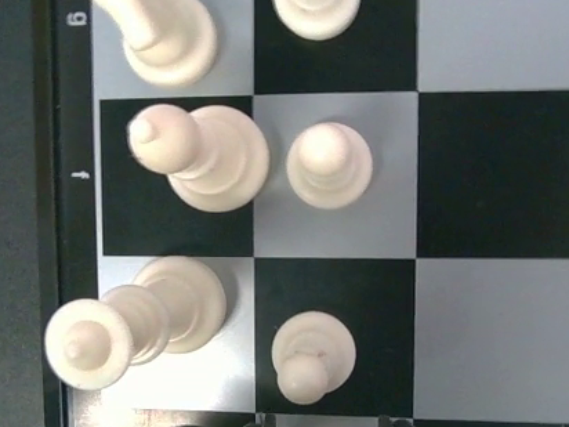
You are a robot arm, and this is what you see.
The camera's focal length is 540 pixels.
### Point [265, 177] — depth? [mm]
103 millimetres

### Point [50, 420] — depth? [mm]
114 millimetres

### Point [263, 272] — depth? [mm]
107 millimetres

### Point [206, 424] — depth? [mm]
108 millimetres

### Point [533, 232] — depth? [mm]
99 millimetres

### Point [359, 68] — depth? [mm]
105 millimetres

